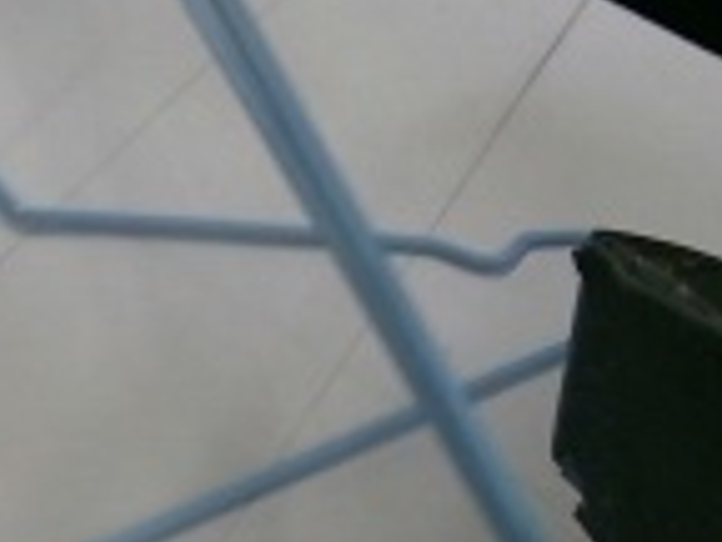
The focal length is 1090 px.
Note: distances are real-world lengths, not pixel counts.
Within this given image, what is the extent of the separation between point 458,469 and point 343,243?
7.7 centimetres

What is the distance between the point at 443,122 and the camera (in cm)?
39.4

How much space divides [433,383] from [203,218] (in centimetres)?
8.3

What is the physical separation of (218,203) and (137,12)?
9.0cm

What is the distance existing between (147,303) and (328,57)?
138mm

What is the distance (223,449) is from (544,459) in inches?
3.62

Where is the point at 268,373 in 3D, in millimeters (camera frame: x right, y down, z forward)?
(-25, 28, 294)

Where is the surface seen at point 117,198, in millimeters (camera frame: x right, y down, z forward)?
(-72, -22, 318)

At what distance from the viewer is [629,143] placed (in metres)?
0.422

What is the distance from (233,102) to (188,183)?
4.4 cm

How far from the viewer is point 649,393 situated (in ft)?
0.334

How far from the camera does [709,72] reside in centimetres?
46.8

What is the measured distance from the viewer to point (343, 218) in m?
0.334

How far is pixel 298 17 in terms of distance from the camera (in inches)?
15.98

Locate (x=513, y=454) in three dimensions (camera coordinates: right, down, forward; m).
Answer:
(0.041, 0.051, 0.307)

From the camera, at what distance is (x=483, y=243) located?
14.13 inches

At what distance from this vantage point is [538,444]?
31.2 cm

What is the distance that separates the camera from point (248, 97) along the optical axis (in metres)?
0.361
